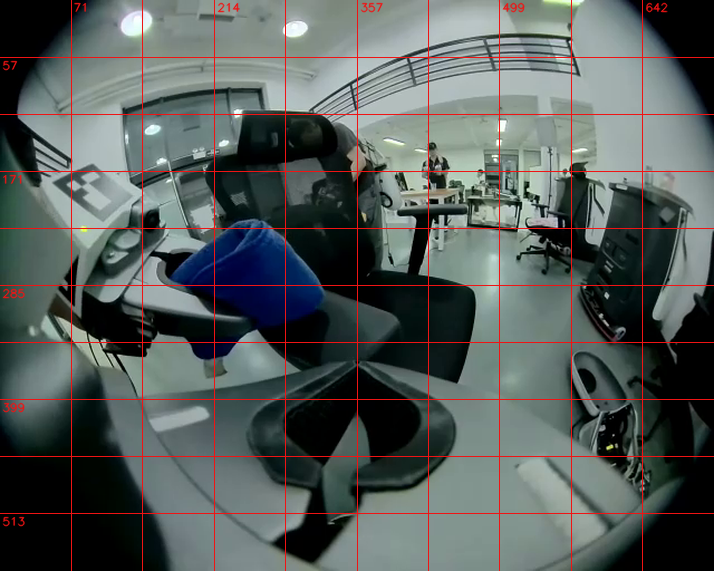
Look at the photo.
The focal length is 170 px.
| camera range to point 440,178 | 2.52 metres |
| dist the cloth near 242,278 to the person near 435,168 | 3.34 metres |
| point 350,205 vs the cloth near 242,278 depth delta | 0.54 metres |
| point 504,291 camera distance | 1.22 metres |
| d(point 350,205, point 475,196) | 3.34 metres |
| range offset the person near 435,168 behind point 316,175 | 1.93 metres |
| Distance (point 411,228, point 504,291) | 2.46 metres |
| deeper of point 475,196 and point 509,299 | point 475,196 |
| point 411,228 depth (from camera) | 3.37 metres |
